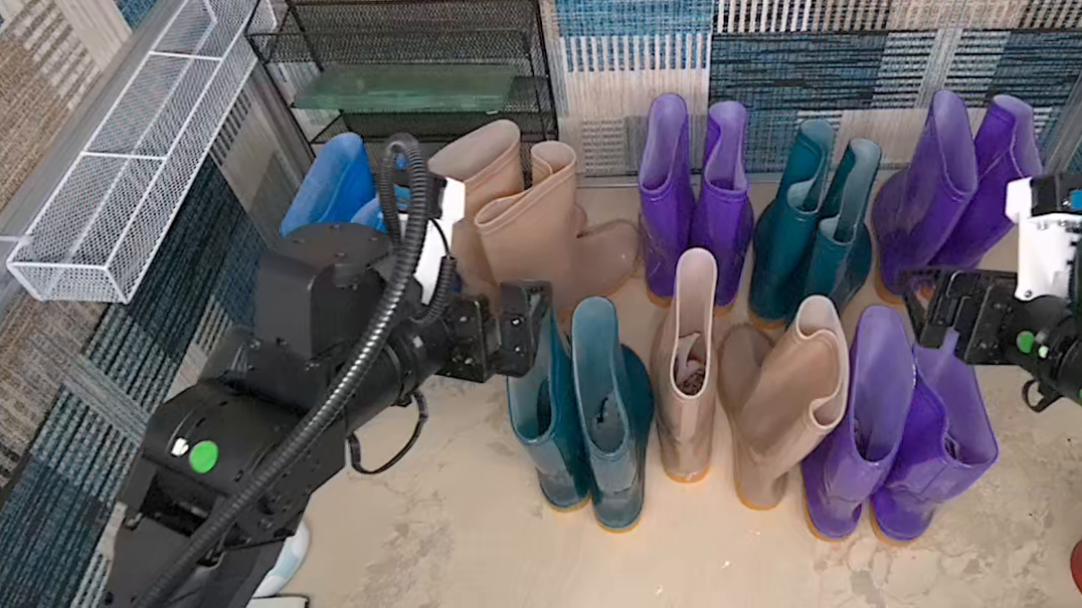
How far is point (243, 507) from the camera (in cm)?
34.5
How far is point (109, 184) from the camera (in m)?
0.759
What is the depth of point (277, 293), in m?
0.399
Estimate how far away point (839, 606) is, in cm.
82.7
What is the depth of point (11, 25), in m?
0.681
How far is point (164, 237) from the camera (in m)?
0.721
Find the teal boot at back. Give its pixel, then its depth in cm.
(786, 220), 85.0 cm
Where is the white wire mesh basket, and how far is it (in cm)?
(109, 214), 73.5 cm
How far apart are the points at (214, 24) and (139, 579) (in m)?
0.779
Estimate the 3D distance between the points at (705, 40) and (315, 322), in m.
0.802
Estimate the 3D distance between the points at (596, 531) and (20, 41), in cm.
74.3
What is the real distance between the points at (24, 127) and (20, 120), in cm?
0.7
